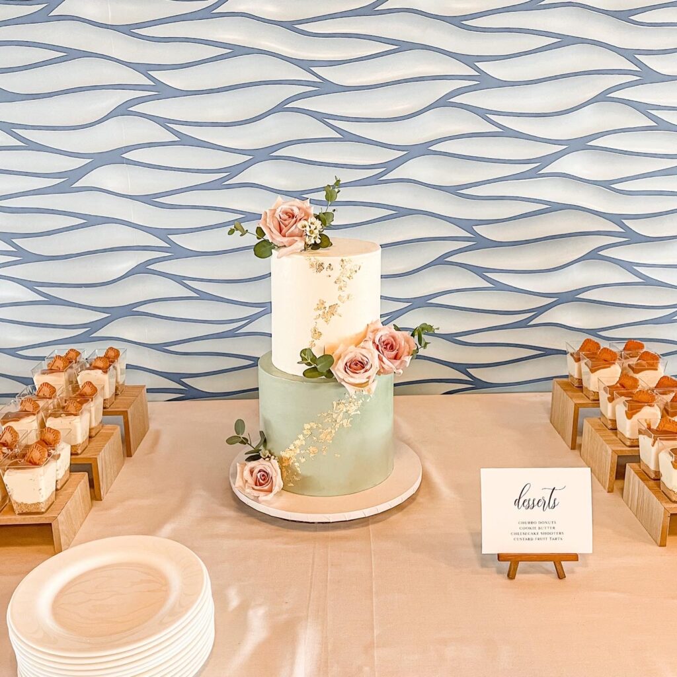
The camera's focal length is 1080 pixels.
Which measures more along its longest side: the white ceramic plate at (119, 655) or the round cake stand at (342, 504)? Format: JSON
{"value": "round cake stand"}

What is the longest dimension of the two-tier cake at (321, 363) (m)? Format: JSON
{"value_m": 0.44}

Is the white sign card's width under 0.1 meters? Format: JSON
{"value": false}

